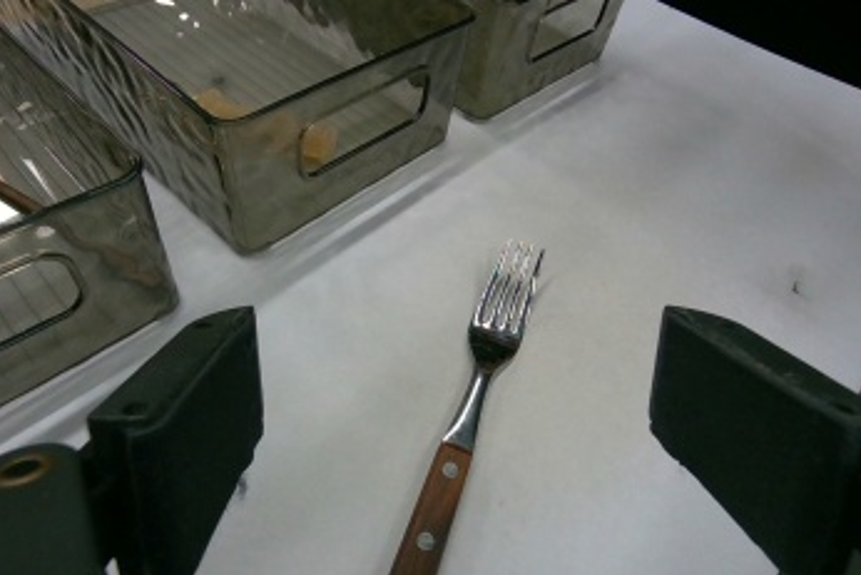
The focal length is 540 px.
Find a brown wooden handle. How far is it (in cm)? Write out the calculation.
Location: (421, 551)
Edges: (412, 518), (449, 532)
Apparent size = sqrt((449 - 412)**2 + (532 - 518)**2) = 40 px
Actual size ~ 1.4 cm
Depth = focal length * actual size / apparent size = 540 * 1.4 / 40 = 18.9 cm
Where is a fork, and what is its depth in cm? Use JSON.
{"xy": [493, 332], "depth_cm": 24.5}
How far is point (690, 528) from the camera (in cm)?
20.4
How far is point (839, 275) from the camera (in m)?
0.301
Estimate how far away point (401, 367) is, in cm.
23.2
